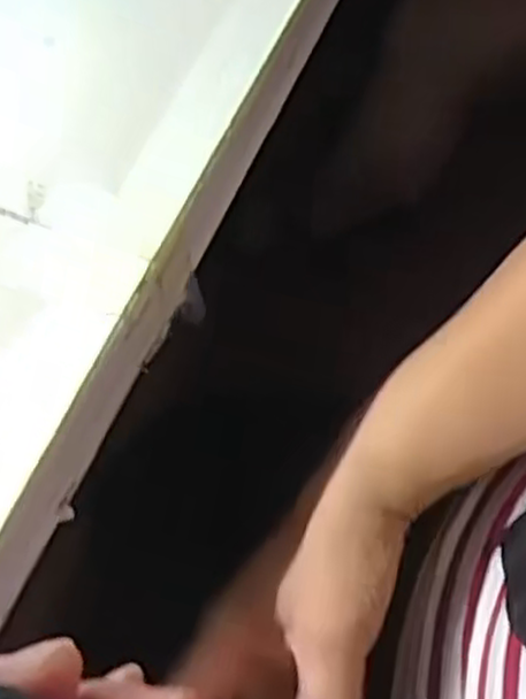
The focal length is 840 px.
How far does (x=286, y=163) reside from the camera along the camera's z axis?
3.060ft

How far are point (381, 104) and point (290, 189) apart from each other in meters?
0.157

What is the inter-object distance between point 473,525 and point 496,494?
0.65 inches

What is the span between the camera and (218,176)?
0.293 meters

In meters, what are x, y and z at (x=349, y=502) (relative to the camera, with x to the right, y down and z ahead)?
(0.032, 0.056, 0.308)

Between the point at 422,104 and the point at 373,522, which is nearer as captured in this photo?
the point at 373,522

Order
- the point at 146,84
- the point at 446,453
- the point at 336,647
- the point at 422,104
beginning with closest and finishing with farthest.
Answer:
the point at 336,647
the point at 446,453
the point at 146,84
the point at 422,104

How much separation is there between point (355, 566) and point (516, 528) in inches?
2.90

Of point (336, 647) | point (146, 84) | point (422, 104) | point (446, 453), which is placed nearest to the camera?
point (336, 647)

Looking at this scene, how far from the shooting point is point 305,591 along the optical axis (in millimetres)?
291

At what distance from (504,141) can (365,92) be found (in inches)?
6.40

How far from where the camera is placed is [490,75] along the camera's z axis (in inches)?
31.07

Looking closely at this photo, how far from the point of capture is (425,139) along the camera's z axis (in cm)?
88.5

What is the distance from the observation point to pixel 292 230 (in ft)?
3.279

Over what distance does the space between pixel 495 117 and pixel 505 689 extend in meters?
0.566

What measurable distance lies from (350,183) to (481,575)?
679mm

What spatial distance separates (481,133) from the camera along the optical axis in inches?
29.41

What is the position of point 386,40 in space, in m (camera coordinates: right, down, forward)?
(0.115, -0.287, 0.772)

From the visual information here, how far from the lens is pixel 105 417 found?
0.896ft

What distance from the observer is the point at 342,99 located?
33.50 inches

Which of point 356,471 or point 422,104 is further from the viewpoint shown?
point 422,104

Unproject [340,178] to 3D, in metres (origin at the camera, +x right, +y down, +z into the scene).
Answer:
(0.088, -0.193, 0.944)

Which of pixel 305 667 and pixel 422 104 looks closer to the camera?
pixel 305 667
